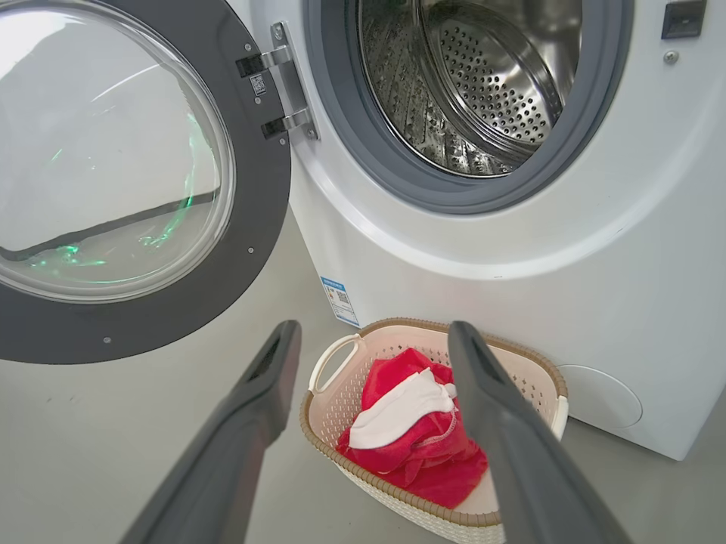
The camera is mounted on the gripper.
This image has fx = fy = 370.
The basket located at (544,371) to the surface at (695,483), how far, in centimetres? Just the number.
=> 20.1
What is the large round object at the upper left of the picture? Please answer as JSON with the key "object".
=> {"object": "open washing machine door"}
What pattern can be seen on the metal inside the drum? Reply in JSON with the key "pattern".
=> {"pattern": "rows of small round holes"}
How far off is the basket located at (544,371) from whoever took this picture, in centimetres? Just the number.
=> 41.7
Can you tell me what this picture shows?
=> A gripper reaches toward a basket holding a red and white cloth item, set on a grey floor in front of an open front-loading washing machine.
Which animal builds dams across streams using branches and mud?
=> The beaver
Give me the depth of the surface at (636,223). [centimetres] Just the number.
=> 29.2
